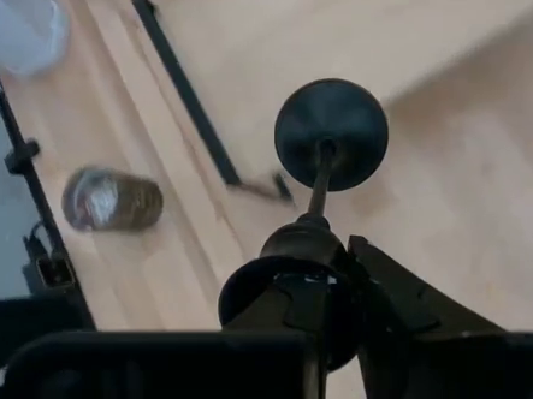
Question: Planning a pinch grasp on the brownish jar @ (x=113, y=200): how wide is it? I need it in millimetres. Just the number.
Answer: 65

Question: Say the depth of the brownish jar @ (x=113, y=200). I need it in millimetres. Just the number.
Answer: 429

